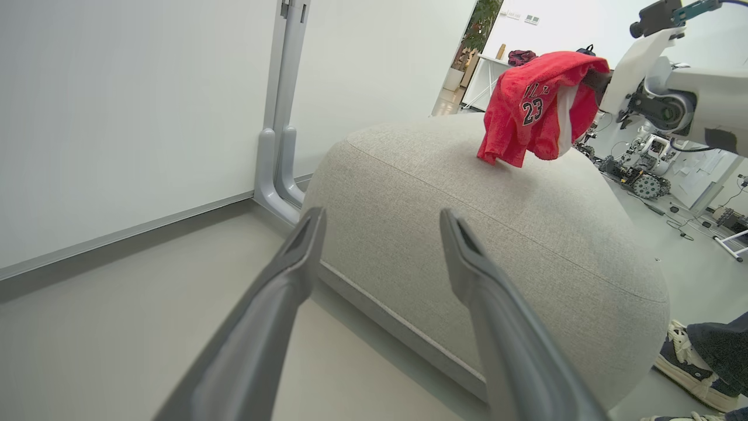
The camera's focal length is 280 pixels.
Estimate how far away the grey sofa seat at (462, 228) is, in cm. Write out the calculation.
Real size ≈ 53.8 cm
Endpoints: (338, 142), (653, 361)
Size in the image = √((653 - 338)² + (361 - 142)²) = 384 px
Distance from the camera = focal length · real size / size in the image = 280 · 53.8 / 384 = 39.2 cm
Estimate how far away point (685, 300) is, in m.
1.130
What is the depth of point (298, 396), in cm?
43.0
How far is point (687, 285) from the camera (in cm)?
128.6
